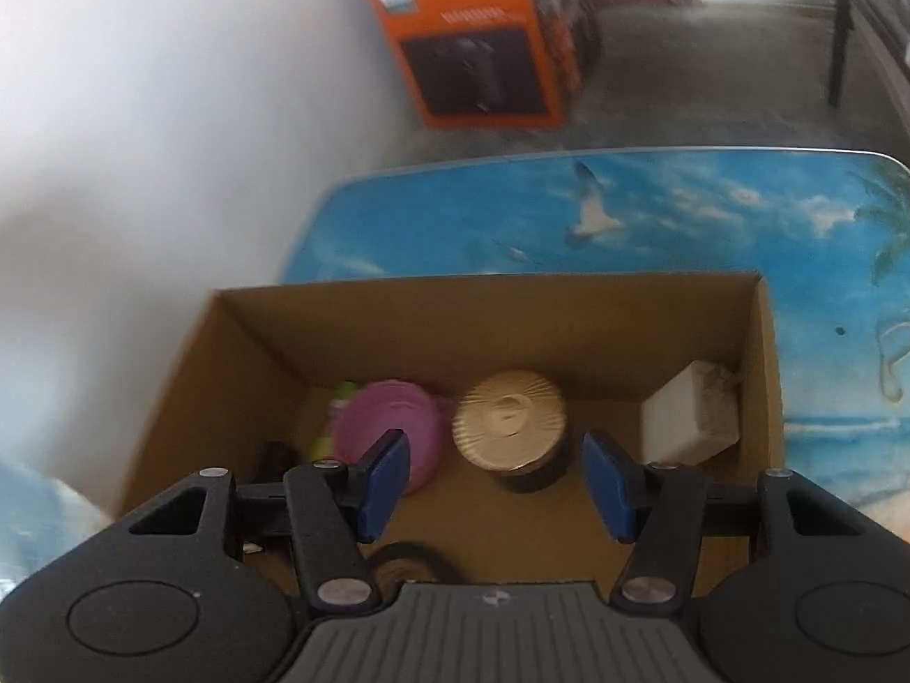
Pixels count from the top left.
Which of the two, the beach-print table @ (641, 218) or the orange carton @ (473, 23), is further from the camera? the orange carton
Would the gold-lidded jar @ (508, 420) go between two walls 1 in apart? no
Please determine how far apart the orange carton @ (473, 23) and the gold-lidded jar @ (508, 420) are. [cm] approx. 108.9 cm
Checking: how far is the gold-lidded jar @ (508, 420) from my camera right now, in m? approx. 0.265 m
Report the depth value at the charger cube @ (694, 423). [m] approx. 0.229 m
